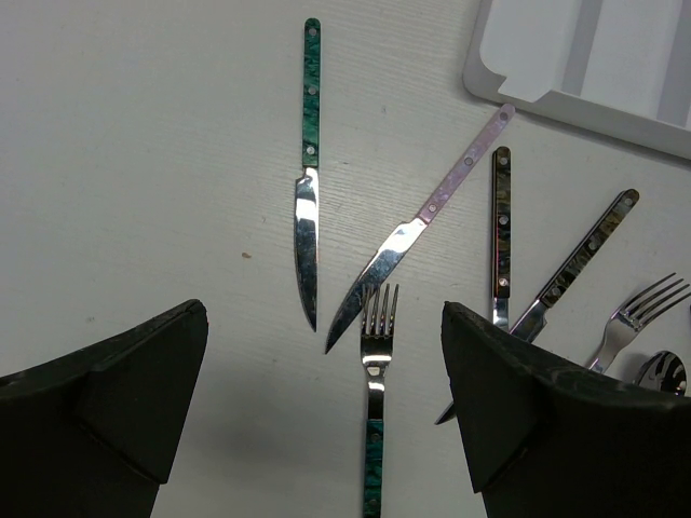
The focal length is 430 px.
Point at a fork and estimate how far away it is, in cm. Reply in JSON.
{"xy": [632, 317], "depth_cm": 32.4}
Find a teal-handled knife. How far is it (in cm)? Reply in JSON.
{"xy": [306, 229], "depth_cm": 31.3}
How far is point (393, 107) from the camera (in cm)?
32.5
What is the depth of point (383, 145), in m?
0.323
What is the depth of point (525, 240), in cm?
32.4
